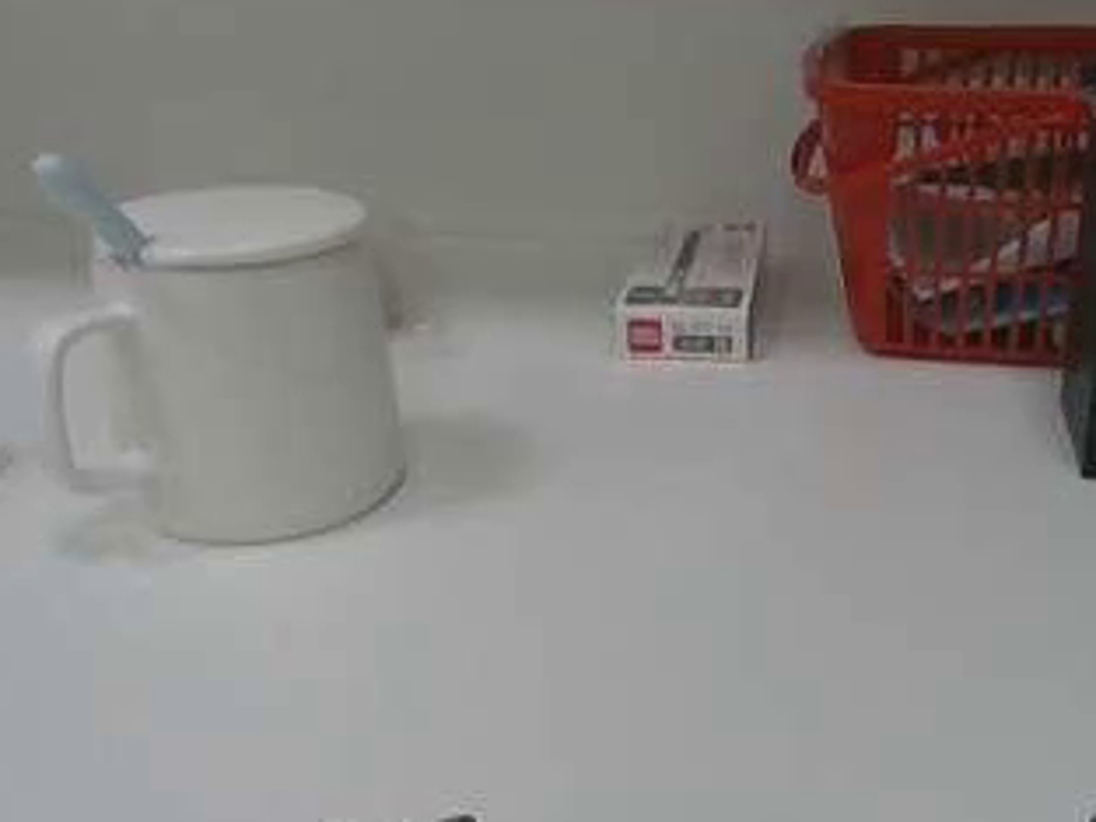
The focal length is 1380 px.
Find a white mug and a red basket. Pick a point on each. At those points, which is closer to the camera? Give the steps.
White mug: pixel (257, 414), depth ~ 42.4 cm
Red basket: pixel (947, 145), depth ~ 52.6 cm
Comparison: 42.4 < 52.6
Closer to the camera: white mug
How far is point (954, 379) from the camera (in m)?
0.570
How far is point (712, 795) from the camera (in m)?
0.330
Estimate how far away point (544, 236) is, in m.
0.760
